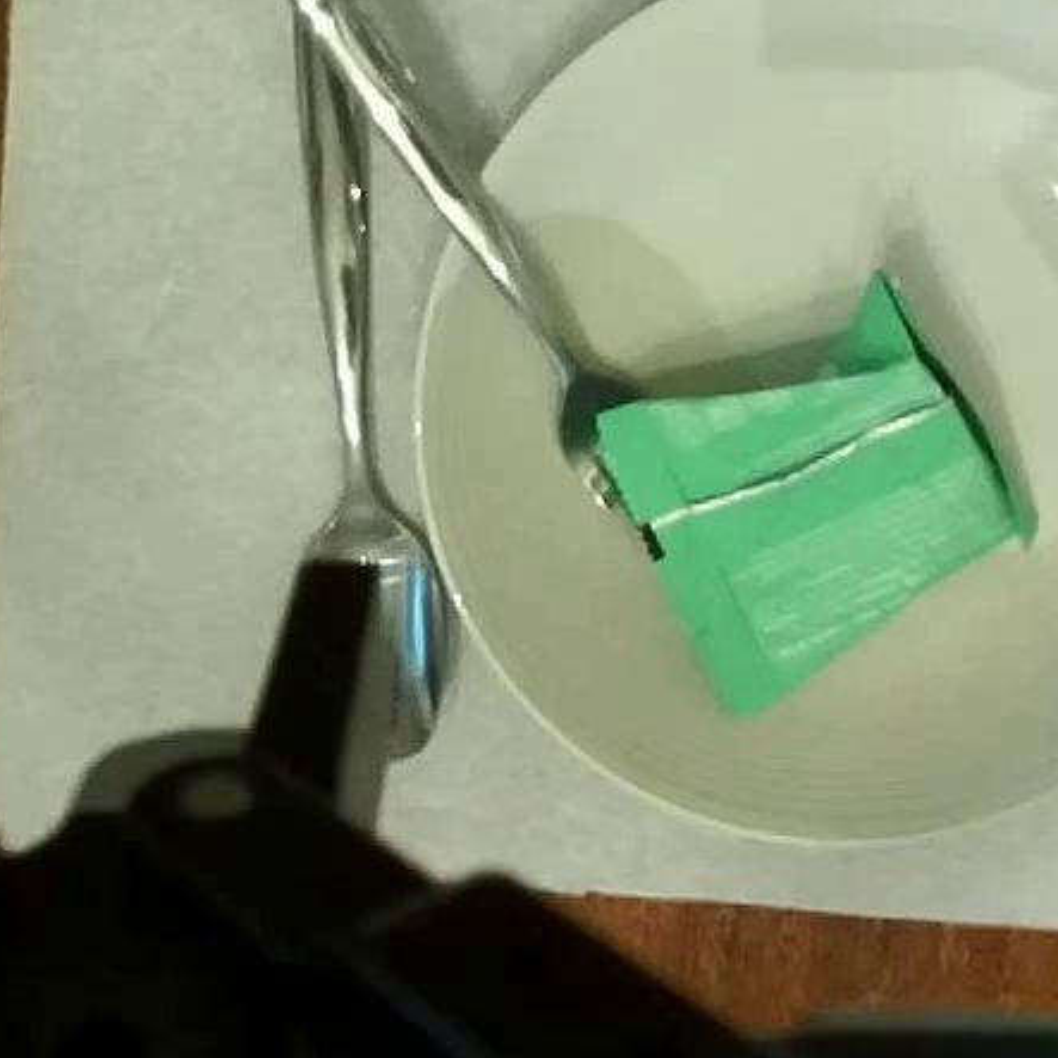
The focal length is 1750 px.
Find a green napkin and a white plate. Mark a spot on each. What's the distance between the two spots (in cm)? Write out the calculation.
Green napkin: pixel (817, 493), depth: about 43.2 cm
White plate: pixel (870, 111), depth: about 43.2 cm
Difference in the image plane: about 9.5 cm
Depth difference = 43.2 - 43.2 = 0.0 cm
Straight-line distance = sqrt(difference in the image plane^2 + depth difference^2) = sqrt(9.5^2 + 0.0^2) = 9.5 cm
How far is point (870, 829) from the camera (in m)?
0.44
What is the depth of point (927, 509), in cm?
43.4
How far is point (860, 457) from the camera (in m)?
0.43
